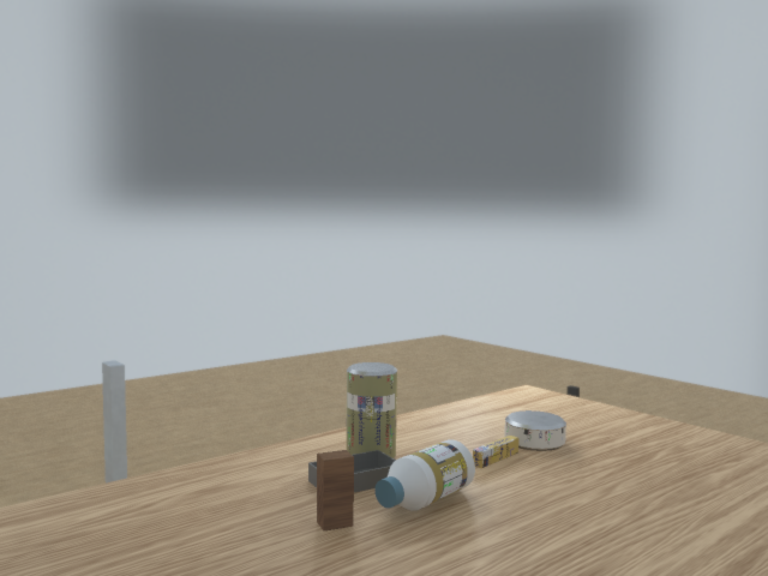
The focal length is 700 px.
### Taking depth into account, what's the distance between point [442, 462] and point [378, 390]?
0.149m.

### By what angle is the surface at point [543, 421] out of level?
1°.

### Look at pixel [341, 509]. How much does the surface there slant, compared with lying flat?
90°.

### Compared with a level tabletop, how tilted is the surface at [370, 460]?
89°.

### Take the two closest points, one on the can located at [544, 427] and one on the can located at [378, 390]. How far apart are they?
0.168m.

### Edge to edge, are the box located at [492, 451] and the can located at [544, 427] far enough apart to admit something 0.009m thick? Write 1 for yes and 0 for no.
1

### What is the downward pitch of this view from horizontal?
6°.

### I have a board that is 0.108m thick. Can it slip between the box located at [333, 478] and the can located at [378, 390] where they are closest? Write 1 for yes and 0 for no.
1

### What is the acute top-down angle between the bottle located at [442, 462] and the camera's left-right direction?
48°.

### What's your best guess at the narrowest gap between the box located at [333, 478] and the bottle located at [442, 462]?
0.030m.

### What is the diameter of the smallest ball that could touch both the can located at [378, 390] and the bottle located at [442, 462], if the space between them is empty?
0.079m.

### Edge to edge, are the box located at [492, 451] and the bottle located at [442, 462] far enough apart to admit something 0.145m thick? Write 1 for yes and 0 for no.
0

